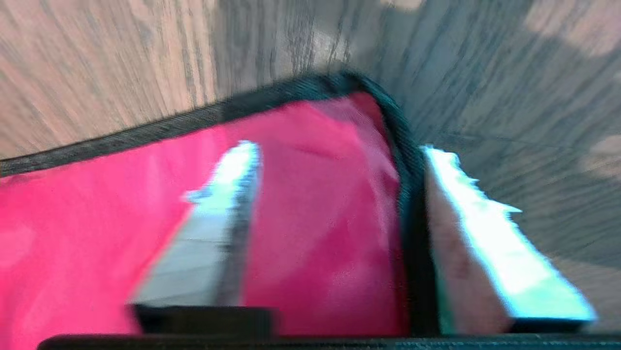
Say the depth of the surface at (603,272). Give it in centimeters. Somewhere near 23.4cm.
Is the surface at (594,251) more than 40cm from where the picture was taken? no
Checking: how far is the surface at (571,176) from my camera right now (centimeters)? I'd say 15.6cm.
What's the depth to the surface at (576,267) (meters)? Approximately 0.231m.
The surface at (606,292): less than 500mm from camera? yes
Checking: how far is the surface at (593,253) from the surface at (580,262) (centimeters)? Estimated: 1.2cm.
